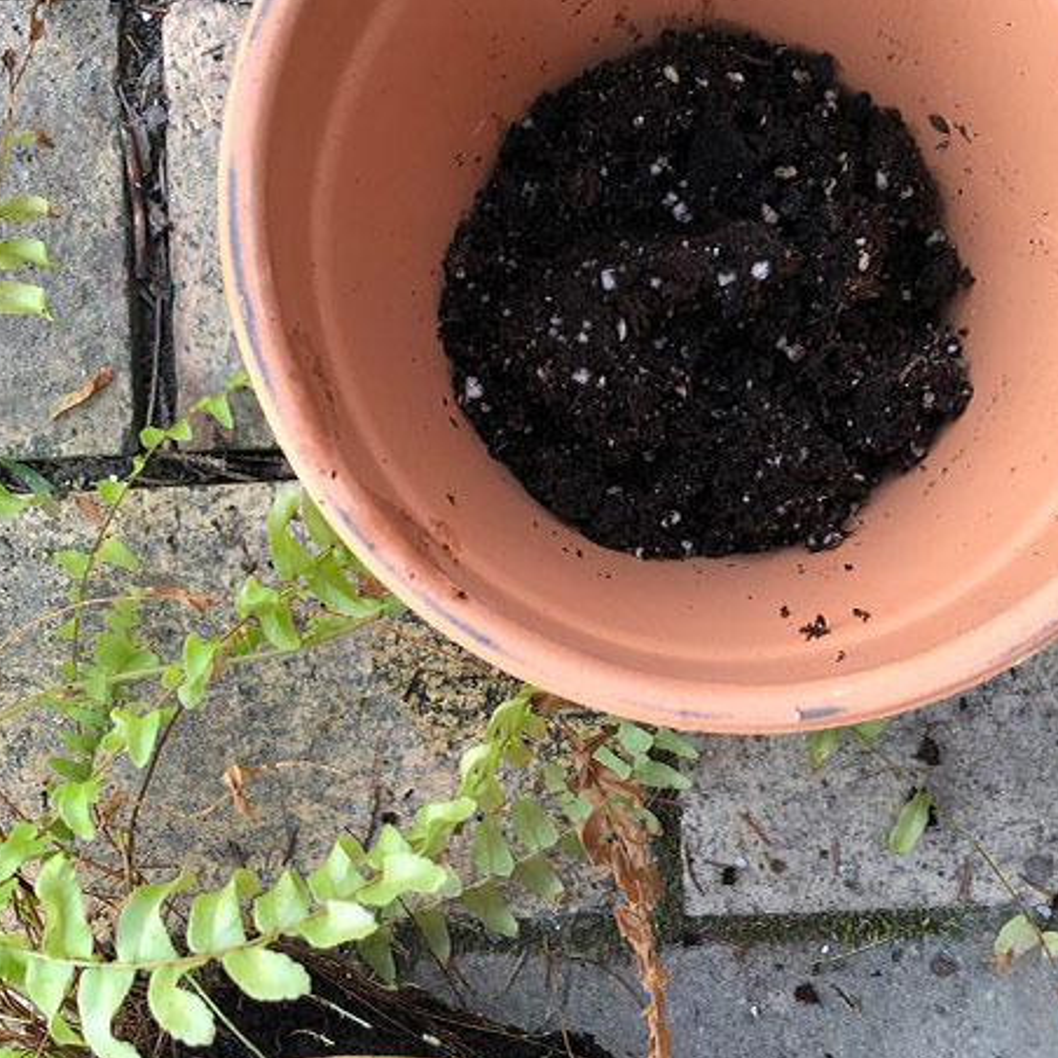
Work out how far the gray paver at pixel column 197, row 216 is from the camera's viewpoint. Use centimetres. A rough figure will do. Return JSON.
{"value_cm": 47}

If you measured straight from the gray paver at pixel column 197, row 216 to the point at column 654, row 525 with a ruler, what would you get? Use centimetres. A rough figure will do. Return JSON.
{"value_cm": 14}

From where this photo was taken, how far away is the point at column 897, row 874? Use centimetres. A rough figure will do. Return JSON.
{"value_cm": 47}

